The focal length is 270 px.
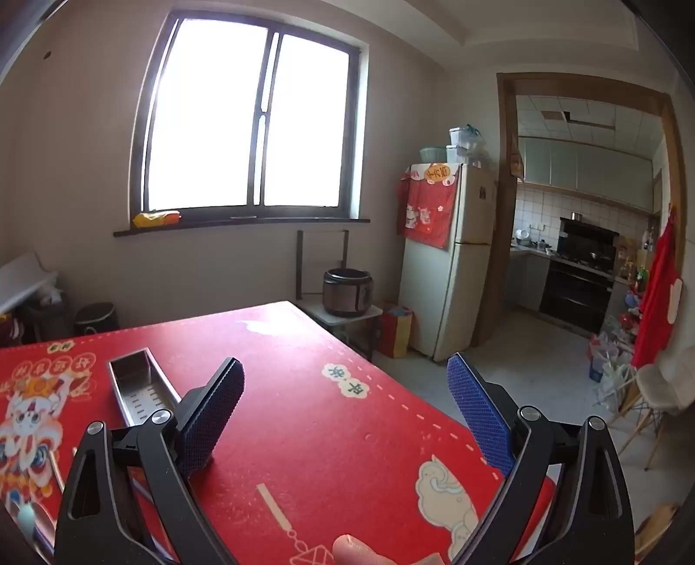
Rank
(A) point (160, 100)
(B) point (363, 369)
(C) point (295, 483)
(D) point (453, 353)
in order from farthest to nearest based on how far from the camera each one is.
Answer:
(D) point (453, 353) > (A) point (160, 100) > (B) point (363, 369) > (C) point (295, 483)

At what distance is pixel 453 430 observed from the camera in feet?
1.109

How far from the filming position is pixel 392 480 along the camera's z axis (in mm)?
263

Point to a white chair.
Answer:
[655, 386]

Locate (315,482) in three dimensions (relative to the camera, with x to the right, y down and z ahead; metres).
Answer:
(-0.032, 0.229, 0.258)

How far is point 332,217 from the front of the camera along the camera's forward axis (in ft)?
5.902

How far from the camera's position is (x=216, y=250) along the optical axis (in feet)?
4.215

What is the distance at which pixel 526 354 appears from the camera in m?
1.902

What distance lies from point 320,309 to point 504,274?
63.97 inches

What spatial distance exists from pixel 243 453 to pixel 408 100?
234.1 cm

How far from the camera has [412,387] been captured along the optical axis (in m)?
1.565

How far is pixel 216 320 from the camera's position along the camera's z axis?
25.19 inches

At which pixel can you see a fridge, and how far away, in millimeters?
(451, 260), 1595 millimeters

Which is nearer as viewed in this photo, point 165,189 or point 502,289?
point 165,189

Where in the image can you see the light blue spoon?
[26,517]

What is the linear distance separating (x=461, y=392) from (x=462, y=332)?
1.998m

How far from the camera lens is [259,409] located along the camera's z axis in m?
0.372

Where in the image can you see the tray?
(137, 383)

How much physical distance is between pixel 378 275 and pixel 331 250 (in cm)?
47.5

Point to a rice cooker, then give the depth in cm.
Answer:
[347,291], 138.3 cm

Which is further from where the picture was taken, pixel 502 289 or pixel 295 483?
pixel 502 289

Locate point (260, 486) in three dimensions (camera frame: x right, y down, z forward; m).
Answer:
(-0.096, 0.232, 0.242)
